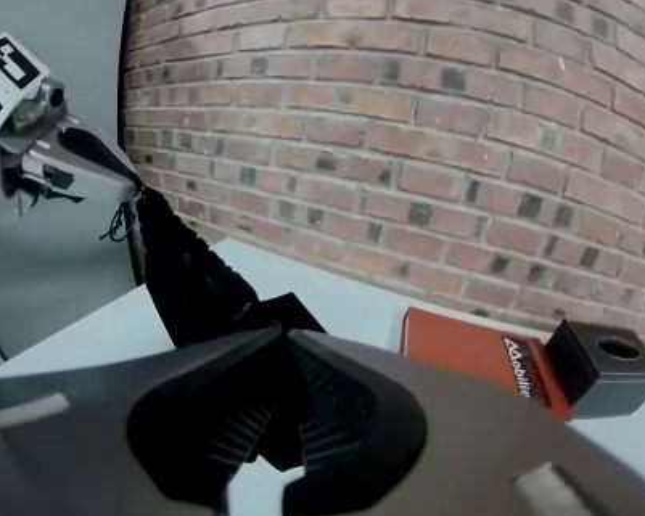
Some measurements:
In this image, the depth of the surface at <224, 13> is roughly 12.8 in.
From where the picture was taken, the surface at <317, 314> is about 16.1 in away.
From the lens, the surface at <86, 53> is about 10.9 in away.
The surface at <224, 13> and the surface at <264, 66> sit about 6.9 in from each other.
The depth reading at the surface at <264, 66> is 14.6 in.
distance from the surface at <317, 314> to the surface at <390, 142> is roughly 12.4 in
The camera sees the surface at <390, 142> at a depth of 15.0 in.
